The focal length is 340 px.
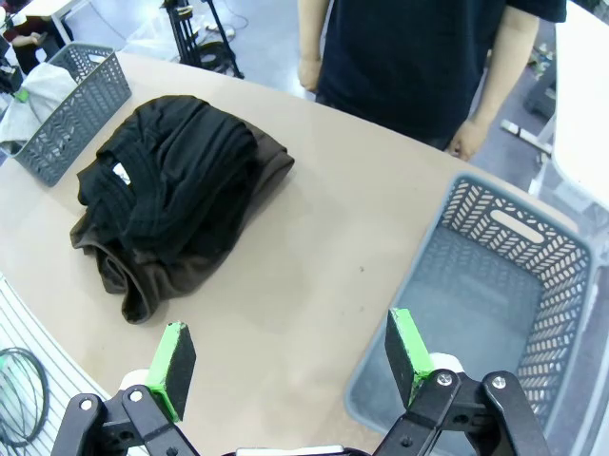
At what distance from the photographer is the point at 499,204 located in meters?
0.385

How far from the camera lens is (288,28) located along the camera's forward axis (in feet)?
7.008

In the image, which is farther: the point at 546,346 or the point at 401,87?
the point at 401,87

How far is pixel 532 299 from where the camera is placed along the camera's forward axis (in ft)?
1.409

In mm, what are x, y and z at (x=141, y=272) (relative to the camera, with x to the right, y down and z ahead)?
(-213, 48, 421)

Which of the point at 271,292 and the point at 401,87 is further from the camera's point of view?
the point at 401,87

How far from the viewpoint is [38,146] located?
49.5cm

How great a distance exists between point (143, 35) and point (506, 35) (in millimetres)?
2470

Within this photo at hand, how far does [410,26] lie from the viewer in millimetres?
473

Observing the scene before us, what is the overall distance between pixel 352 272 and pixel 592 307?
1568 millimetres

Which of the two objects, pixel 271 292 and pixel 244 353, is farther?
pixel 271 292

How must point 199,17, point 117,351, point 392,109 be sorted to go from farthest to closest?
point 199,17, point 392,109, point 117,351

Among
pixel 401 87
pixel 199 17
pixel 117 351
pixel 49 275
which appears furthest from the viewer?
pixel 199 17

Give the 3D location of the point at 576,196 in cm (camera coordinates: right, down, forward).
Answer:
(142.6, -20.7, 140.8)

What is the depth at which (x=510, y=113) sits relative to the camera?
1.748 metres

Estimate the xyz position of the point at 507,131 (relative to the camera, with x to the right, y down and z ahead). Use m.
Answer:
(1.167, -0.596, 1.686)

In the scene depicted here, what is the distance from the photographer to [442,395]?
86mm

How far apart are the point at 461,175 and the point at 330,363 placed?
0.283m

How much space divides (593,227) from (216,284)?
1902 mm

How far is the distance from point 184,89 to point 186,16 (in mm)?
906

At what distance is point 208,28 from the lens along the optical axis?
2.169m

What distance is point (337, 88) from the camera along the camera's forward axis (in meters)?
0.691

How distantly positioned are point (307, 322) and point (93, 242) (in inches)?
12.58
